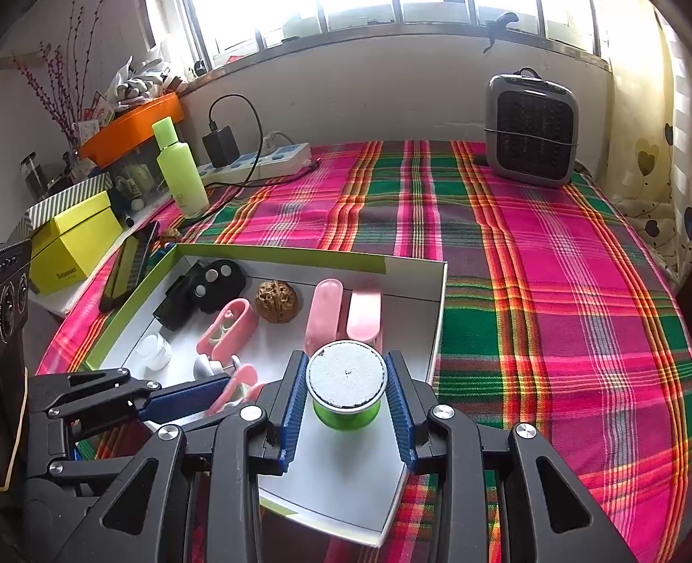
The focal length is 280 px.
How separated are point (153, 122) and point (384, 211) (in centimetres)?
52.4

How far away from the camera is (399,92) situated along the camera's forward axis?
1.399 feet

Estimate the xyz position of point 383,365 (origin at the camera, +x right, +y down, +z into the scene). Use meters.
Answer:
(0.016, 0.034, 0.111)

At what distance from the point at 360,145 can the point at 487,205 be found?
262 mm

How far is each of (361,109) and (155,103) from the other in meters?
0.429

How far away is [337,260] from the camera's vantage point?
0.595 ft

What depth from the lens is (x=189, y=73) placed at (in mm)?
442

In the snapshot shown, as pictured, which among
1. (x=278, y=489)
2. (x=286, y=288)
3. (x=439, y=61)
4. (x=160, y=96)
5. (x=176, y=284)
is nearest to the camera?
(x=278, y=489)

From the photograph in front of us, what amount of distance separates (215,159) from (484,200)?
0.423m

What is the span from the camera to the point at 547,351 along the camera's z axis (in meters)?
0.137

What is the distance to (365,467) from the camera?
0.115 metres

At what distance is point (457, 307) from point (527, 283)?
0.062 meters

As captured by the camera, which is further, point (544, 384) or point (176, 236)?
point (176, 236)

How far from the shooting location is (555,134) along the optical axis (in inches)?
8.41

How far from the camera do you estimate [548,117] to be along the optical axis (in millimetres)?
206

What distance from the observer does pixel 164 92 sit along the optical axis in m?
0.413

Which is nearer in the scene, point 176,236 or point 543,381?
point 543,381

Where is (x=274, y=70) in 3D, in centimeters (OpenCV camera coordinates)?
(-14.2, -42.7, 43.4)

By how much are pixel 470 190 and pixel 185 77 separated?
64.8 centimetres

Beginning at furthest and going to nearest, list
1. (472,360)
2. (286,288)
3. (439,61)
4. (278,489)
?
(439,61) > (286,288) > (472,360) > (278,489)

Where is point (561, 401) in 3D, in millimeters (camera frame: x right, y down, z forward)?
(121, 66, 111)

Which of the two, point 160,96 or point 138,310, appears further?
point 160,96

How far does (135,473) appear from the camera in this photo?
0.044 meters
